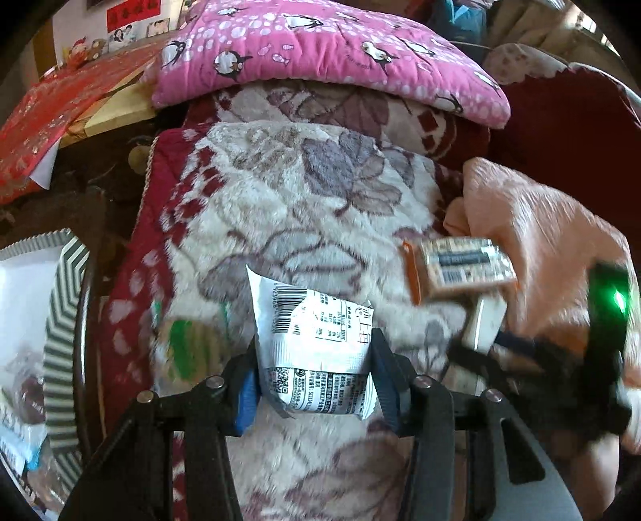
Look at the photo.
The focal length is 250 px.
[request] How far does the spot at column 180, row 169 lie from the point of view of this shot?
[reply] 8.9 inches.
[request] How far does the spot at column 443, row 397 lie from the point of view of this shot?
[reply] 2.6 inches.
[request] How far does the spot at column 337, row 60 lie from the point of view of this shot?
[reply] 8.4 inches.
